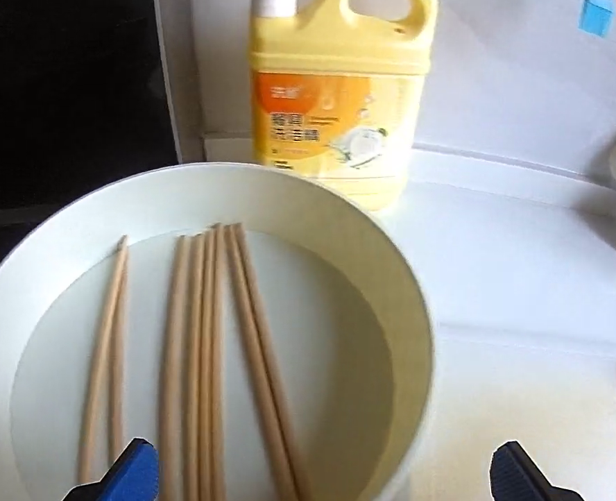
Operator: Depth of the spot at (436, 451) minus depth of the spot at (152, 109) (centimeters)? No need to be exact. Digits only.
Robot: -11
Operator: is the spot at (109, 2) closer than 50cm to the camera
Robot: yes
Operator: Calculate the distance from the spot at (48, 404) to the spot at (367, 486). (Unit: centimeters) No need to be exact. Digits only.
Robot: 21
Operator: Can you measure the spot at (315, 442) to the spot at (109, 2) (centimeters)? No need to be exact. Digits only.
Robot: 34
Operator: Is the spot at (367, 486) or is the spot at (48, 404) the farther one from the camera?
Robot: spot at (48, 404)
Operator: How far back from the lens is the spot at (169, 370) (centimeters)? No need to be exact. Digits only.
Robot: 25
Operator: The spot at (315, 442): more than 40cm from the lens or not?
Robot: no
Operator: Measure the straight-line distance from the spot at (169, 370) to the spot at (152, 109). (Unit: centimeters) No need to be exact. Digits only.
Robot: 22
